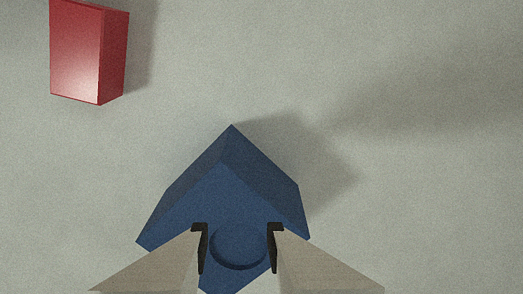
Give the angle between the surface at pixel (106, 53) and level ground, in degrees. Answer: 89 degrees
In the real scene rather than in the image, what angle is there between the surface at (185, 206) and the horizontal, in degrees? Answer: 0 degrees
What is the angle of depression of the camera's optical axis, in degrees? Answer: 68 degrees
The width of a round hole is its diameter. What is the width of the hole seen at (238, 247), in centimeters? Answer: 3cm
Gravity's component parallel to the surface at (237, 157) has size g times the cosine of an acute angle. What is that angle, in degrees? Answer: 0 degrees
